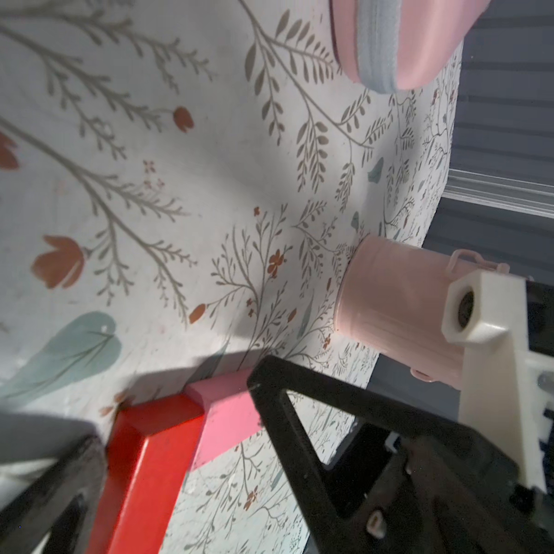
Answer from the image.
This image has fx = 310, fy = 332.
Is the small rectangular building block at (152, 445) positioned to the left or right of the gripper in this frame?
left
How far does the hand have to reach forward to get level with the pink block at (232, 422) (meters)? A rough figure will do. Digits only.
0.03
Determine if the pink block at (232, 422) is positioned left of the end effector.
Yes
